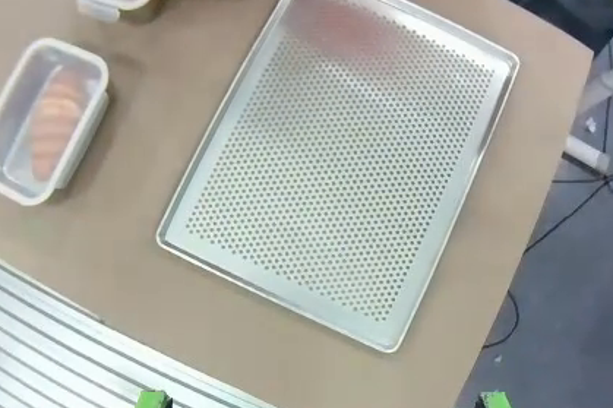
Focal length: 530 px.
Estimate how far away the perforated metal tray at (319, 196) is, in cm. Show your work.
Real size ~ 30.8 cm
Opposite edges: (225, 97), (458, 207)
Size in the image = sqrt((458 - 225)**2 + (207 - 97)**2) = 258 px
Depth = focal length * real size / size in the image = 530 * 30.8 / 258 = 63.3 cm
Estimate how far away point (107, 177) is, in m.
0.603
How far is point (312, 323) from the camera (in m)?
0.603
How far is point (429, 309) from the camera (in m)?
0.608
